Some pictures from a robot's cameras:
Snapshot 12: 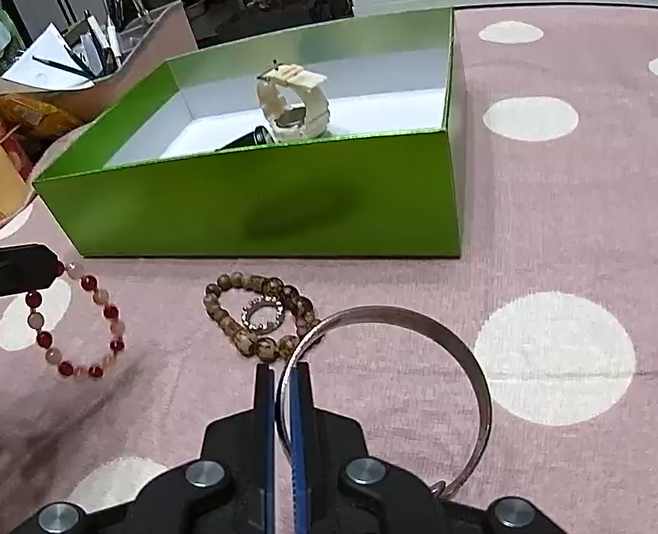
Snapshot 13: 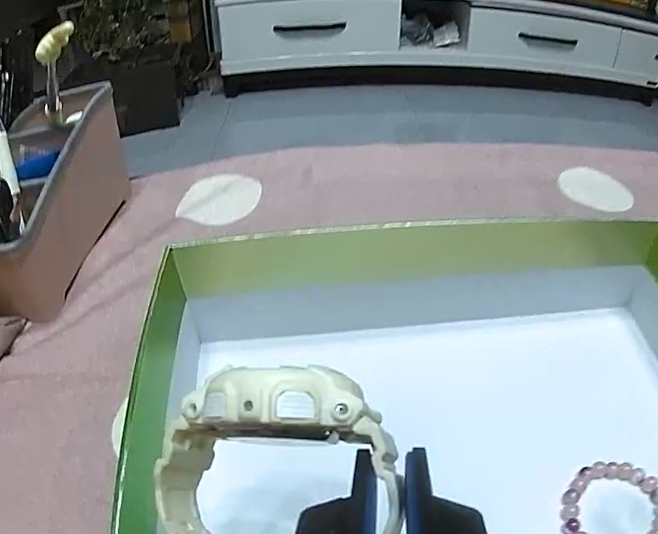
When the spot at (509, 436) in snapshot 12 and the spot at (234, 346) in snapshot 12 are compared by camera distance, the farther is the spot at (234, 346) in snapshot 12.
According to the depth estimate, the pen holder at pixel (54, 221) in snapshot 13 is three hundred fifteen millimetres from the camera.
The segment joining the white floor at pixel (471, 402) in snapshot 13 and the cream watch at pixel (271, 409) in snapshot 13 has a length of one hundred sixty-nine millimetres.
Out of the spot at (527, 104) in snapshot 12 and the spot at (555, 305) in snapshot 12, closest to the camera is the spot at (555, 305) in snapshot 12.
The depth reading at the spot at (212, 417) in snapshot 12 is two hundred seven millimetres.
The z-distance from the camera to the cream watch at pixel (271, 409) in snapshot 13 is one hundred eleven millimetres.
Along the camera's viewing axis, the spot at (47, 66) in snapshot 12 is four hundred fifty-seven millimetres out.
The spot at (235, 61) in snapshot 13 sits one thousand six hundred forty-two millimetres from the camera.
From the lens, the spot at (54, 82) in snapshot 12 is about four hundred sixty-six millimetres away.
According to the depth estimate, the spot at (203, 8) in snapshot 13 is one thousand six hundred sixty-six millimetres from the camera.
